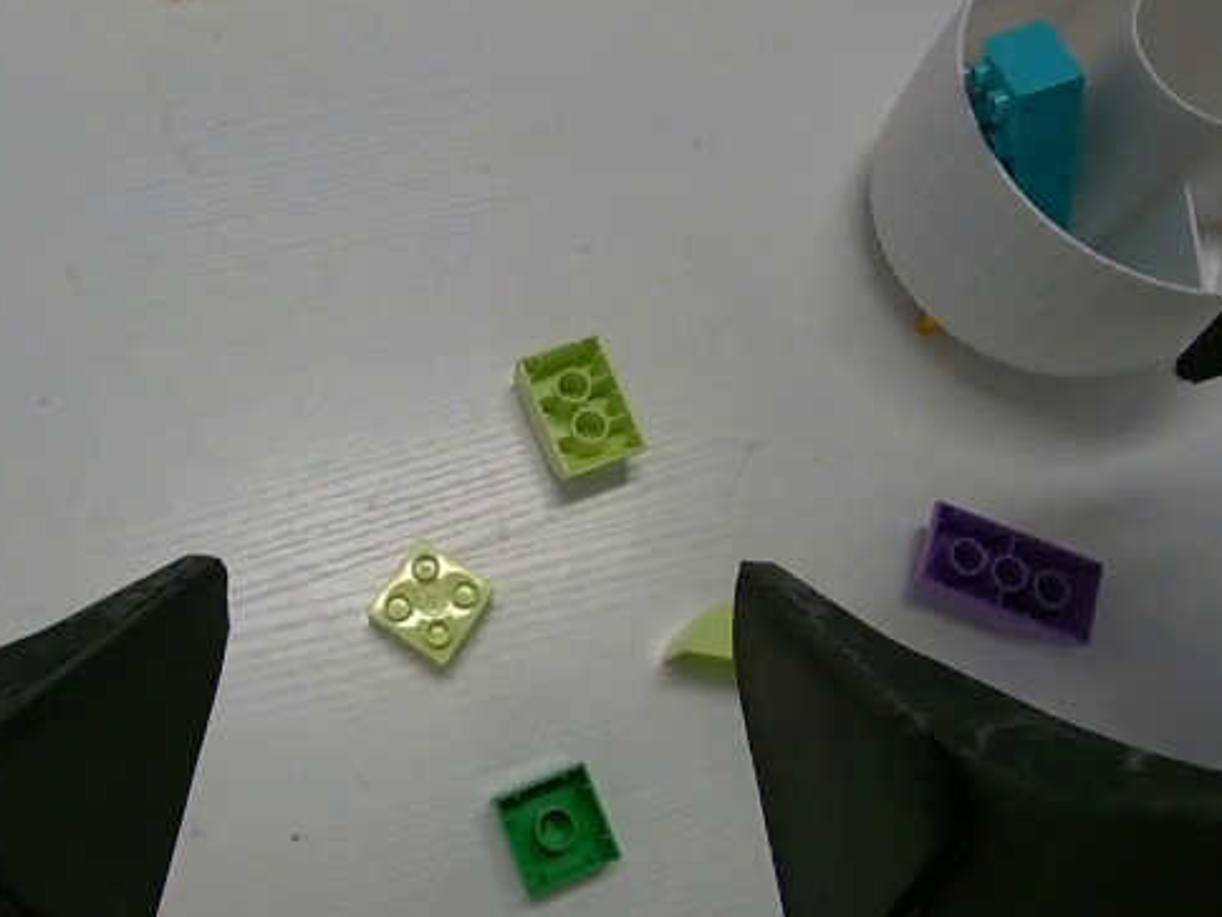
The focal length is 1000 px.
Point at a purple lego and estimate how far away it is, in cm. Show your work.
Pixel: (993, 572)
Edge pixels: (921, 546), (1093, 612)
Apparent size = sqrt((1093 - 921)^2 + (612 - 546)^2) = 184 px
Physical size: about 6.6 cm
Depth = focal length * physical size / apparent size = 1000 * 6.6 / 184 = 35.9 cm
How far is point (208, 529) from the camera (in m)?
0.35
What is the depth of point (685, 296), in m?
0.40
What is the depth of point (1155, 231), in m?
0.33
